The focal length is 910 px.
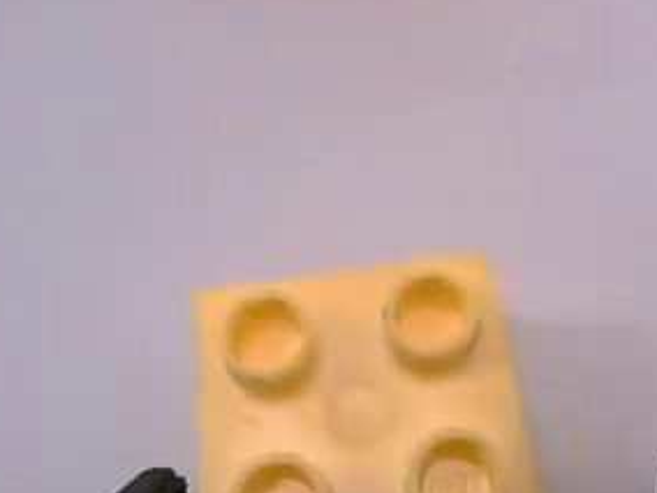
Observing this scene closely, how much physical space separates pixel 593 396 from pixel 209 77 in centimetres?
7.0

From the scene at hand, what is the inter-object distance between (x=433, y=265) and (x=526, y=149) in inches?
1.47

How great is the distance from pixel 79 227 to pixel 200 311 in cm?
3.7

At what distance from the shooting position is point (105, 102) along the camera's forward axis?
0.439 feet

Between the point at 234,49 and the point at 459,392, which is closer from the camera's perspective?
the point at 459,392

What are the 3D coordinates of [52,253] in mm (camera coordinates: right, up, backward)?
(-36, -1, -124)

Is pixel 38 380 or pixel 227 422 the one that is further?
pixel 38 380

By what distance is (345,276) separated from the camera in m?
0.097

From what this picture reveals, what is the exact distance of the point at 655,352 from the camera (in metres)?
0.112

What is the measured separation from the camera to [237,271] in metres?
0.121

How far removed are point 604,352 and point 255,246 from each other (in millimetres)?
47

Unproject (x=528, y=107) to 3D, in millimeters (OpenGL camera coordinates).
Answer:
(29, 20, -128)

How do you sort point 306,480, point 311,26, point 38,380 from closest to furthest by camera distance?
1. point 306,480
2. point 38,380
3. point 311,26

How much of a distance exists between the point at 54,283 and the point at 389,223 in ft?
0.146

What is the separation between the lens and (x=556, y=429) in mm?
109

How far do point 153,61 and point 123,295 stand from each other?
0.037 metres

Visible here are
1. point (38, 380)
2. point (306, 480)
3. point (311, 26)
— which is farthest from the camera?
point (311, 26)

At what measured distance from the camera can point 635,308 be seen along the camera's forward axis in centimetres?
11.4

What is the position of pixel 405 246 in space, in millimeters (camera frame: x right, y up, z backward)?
(10, 0, -121)

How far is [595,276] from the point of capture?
0.383ft

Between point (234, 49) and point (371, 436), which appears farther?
point (234, 49)

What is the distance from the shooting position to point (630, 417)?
0.109m

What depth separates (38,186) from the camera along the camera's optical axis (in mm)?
129
